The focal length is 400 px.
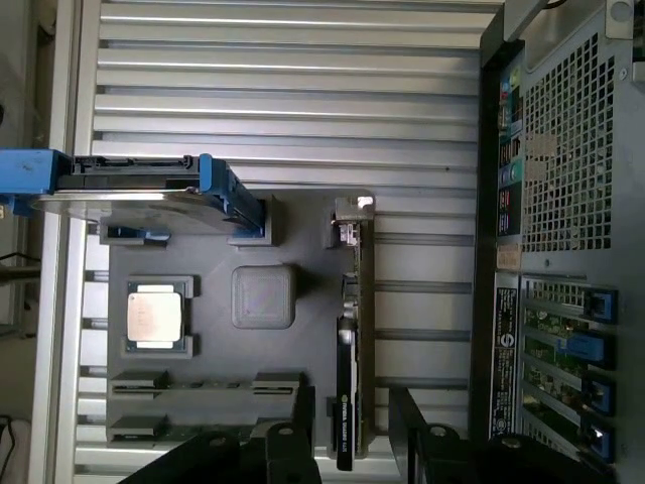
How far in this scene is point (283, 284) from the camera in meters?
0.183

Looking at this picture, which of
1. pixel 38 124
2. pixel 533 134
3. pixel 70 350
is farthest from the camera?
pixel 38 124

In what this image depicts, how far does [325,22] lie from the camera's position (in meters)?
0.337

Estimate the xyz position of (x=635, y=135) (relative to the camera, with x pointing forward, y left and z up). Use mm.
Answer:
(169, -136, 48)

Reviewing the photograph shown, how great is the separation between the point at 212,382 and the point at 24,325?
3.655 feet

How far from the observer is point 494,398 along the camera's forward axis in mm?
306

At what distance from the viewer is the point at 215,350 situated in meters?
0.319

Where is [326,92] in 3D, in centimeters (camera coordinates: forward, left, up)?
(33.6, -0.4, 13.1)

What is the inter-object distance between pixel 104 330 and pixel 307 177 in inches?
8.33

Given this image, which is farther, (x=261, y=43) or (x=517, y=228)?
(x=261, y=43)

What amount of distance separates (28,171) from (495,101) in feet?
1.019

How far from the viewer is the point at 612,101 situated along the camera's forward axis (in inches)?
7.37

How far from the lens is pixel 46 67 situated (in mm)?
1187

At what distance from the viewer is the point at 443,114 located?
0.334m

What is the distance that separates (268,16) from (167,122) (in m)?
0.125

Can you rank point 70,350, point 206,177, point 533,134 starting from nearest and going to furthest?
point 206,177 < point 533,134 < point 70,350

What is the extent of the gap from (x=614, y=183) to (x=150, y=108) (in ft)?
1.092

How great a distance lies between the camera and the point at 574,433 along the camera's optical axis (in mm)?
235

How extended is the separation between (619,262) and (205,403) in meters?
0.286

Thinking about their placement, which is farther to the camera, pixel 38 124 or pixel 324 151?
pixel 38 124

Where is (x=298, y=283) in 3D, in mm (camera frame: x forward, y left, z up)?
(324, 19, -30)

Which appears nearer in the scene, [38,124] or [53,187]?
[53,187]

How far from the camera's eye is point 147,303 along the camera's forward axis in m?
0.306
